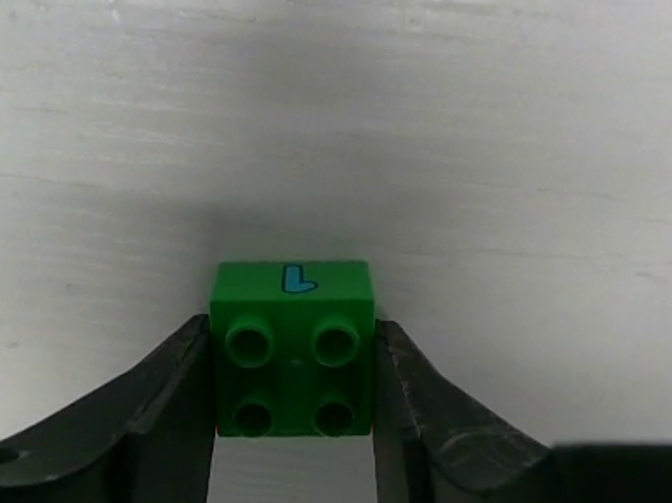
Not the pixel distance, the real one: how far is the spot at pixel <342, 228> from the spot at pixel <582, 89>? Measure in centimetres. 5.5 cm
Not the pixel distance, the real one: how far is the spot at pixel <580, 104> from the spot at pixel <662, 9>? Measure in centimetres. 2.2 cm
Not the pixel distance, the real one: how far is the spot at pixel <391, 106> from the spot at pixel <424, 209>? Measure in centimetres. 2.2 cm
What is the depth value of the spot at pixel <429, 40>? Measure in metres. 0.130 m
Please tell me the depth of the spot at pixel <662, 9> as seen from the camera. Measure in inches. 5.1 in
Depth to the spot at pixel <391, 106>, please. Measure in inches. 5.3 in
